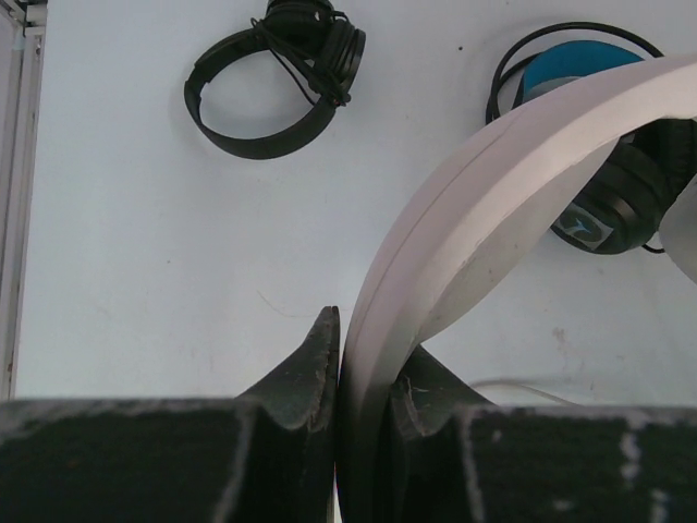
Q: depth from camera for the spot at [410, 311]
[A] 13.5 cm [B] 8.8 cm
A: [B]
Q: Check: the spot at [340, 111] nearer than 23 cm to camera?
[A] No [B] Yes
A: [A]
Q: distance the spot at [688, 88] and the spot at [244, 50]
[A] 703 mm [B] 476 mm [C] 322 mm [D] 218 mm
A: [B]
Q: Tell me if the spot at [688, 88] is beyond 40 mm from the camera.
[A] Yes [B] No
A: [A]
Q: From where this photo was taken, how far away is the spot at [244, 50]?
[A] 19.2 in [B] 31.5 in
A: [A]
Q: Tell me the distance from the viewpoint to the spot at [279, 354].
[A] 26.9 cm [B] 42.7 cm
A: [B]
